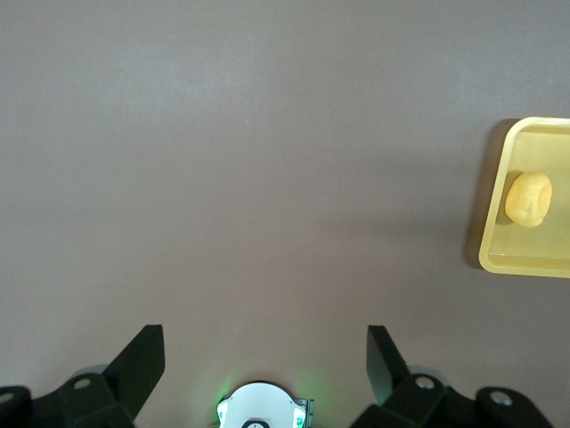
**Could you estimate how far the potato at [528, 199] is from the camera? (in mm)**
541 mm or so.

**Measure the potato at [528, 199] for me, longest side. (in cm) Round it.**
That's around 9 cm.

